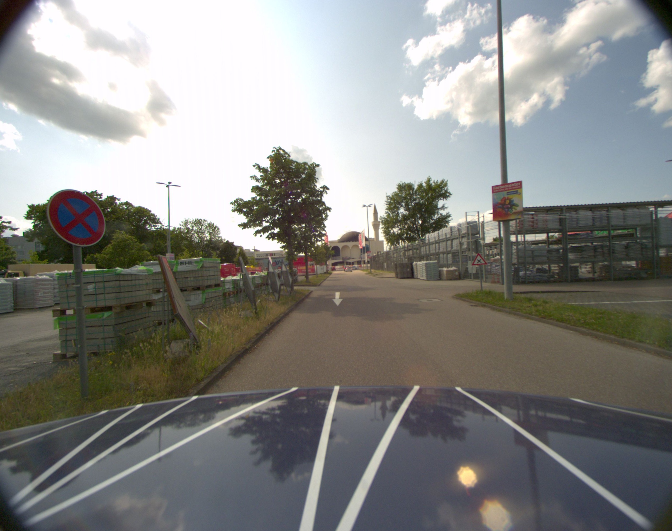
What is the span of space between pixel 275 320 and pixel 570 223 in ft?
60.1

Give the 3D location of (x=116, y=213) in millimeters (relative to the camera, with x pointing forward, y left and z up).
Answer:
(55436, 51966, 12801)

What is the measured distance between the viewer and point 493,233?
1502cm

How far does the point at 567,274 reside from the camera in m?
14.3

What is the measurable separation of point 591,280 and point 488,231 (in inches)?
256

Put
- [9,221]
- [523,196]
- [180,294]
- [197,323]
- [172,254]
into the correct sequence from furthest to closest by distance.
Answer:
1. [9,221]
2. [172,254]
3. [523,196]
4. [180,294]
5. [197,323]

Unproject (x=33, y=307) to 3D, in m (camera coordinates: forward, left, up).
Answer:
(13.16, 16.96, -2.19)

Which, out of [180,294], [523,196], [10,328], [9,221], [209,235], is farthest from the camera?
[209,235]

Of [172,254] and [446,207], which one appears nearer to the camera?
[172,254]

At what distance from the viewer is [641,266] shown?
50.2ft

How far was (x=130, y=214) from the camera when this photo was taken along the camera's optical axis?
63.9 m

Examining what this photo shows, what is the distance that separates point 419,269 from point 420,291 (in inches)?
336

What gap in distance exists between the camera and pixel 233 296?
8.72m

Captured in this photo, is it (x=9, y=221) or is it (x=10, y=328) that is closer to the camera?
(x=10, y=328)

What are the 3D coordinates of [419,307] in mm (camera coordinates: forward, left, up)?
(8969, -3104, -1479)

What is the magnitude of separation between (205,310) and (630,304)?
13.8m

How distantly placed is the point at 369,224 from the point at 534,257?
2994 centimetres

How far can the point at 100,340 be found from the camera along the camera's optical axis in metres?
4.04

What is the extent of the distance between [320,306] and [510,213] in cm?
759

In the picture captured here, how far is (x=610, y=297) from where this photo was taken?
9396 millimetres

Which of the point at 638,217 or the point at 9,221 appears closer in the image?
the point at 638,217

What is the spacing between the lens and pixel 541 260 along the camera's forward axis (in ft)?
47.5

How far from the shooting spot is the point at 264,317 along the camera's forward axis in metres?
6.20
